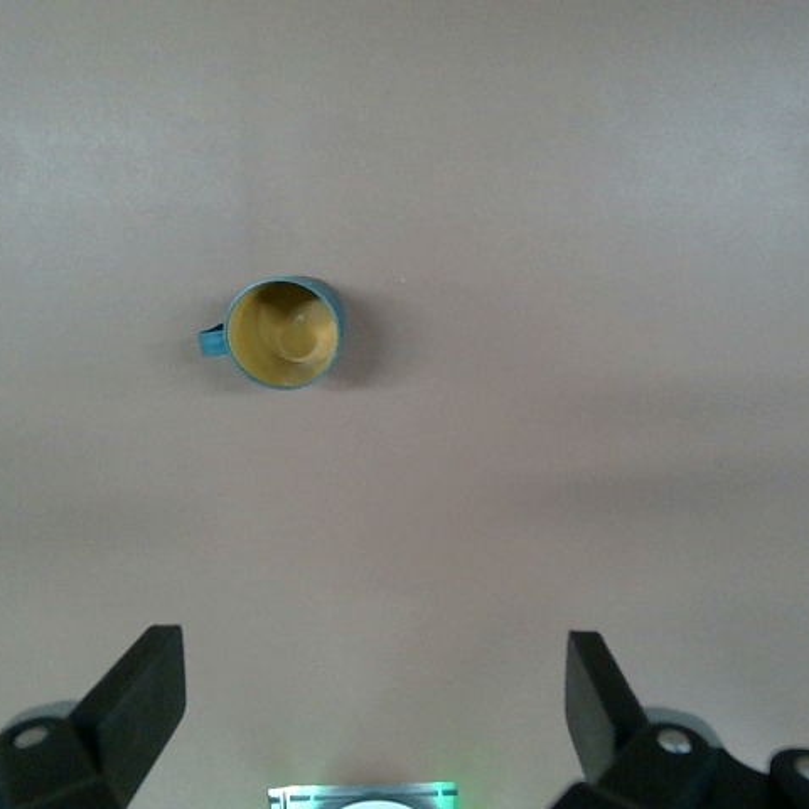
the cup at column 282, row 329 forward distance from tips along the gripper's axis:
408 mm
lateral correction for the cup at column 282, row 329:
Left
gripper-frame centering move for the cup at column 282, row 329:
107 mm to the left, 80 mm up
